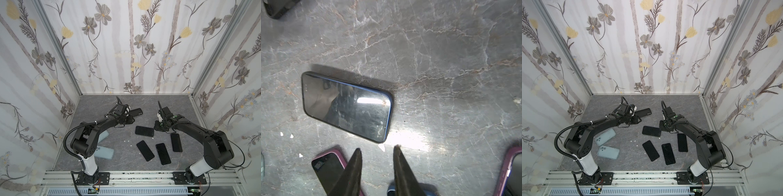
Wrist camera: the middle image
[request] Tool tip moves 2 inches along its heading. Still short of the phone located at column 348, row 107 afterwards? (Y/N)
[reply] Y
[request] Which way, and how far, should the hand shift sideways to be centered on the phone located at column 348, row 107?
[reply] left: 4.0 centimeters
